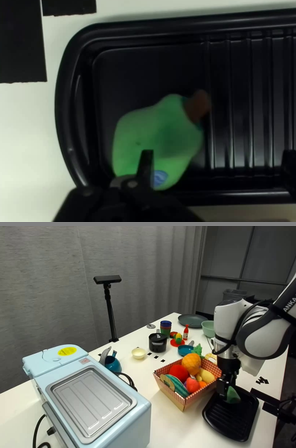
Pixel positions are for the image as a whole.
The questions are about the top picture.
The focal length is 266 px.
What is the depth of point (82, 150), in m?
0.239
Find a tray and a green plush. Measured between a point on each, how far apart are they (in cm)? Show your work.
Tray: at (158, 69), depth ≈ 23.8 cm
Green plush: at (158, 136), depth ≈ 20.3 cm
Difference in the image plane ≈ 5.8 cm
Depth difference = 23.8 - 20.3 = 3.5 cm
Total distance = √(difference in the image plane² + depth difference²) = √(5.8² + 3.5²) = 6.8 cm
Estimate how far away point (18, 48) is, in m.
0.250
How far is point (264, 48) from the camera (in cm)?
22.9
